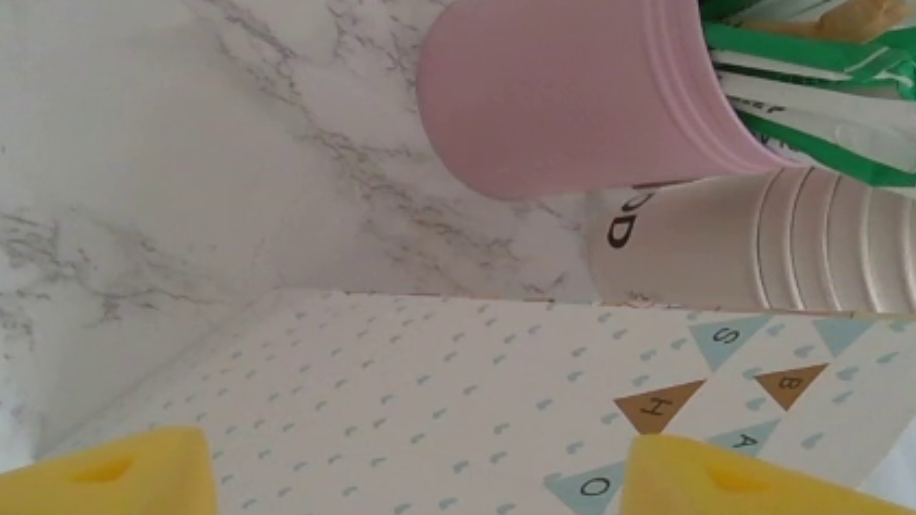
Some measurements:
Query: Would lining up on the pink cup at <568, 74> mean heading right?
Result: Yes.
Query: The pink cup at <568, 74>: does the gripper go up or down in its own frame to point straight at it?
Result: down
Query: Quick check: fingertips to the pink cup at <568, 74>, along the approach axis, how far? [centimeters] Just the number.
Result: 23.7
